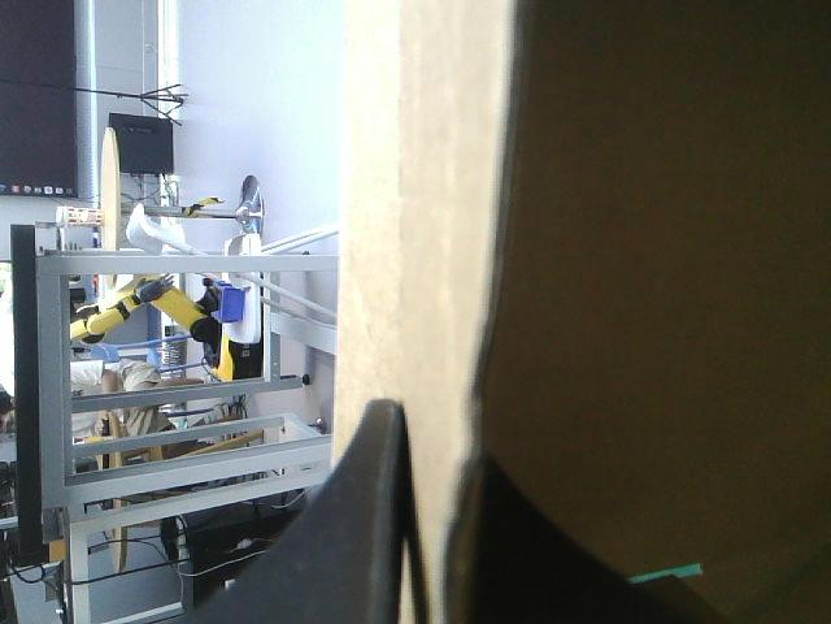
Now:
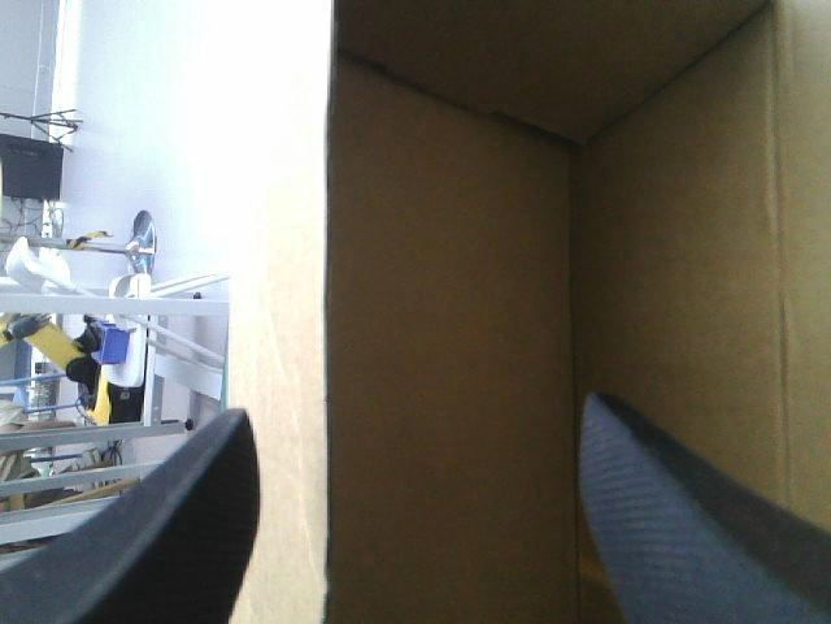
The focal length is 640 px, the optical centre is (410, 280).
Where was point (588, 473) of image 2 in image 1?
on the gripper
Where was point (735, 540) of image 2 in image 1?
on the gripper
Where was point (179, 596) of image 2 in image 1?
on the gripper
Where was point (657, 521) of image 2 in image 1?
on the gripper
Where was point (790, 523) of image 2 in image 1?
on the gripper
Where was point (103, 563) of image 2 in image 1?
on the gripper
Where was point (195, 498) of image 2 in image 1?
on the gripper
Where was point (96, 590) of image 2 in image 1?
on the gripper
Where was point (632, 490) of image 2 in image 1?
on the gripper
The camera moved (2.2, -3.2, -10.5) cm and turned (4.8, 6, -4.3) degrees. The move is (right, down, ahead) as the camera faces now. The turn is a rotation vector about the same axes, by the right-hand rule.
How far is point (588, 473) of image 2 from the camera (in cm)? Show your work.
Same point in image 1: it moves with the camera, so can't triangulate
Depth ≈ 11.3 cm
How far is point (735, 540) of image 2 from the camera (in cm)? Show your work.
Same point in image 1: it moves with the camera, so can't triangulate
Depth ≈ 7.2 cm
